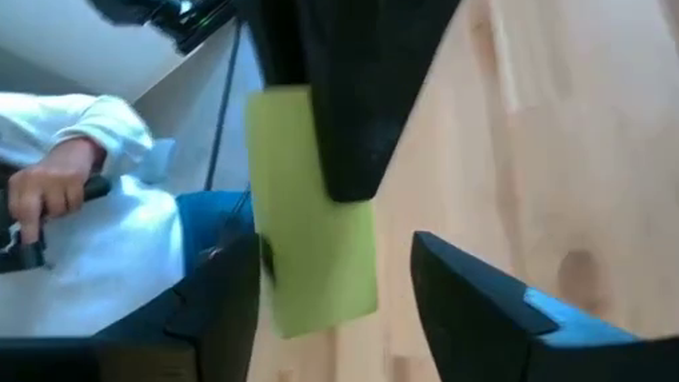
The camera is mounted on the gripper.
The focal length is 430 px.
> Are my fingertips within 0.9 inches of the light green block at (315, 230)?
Yes
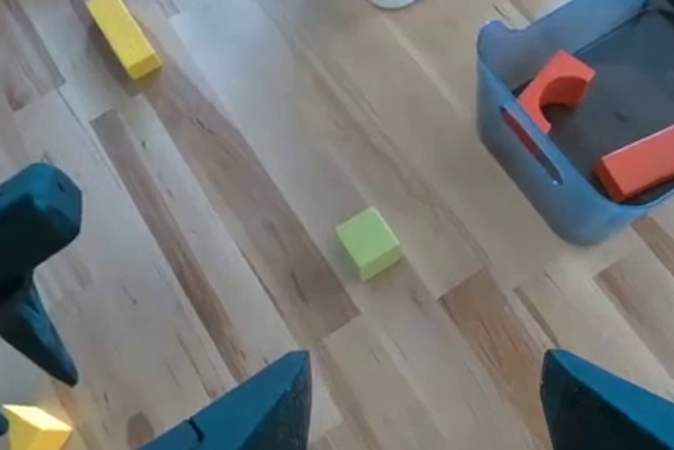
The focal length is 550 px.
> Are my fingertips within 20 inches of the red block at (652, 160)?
Yes
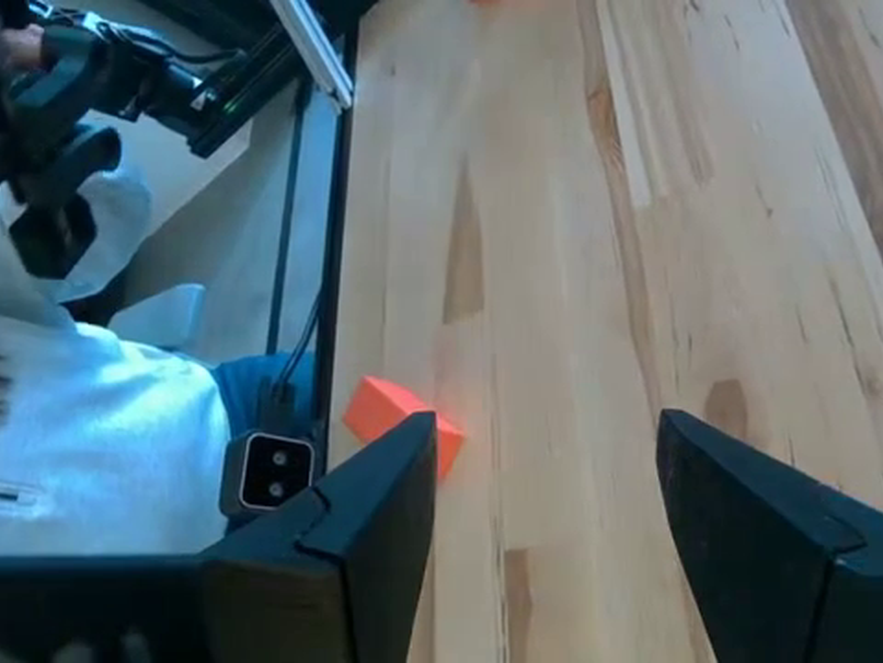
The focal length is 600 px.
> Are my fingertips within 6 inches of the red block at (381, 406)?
No
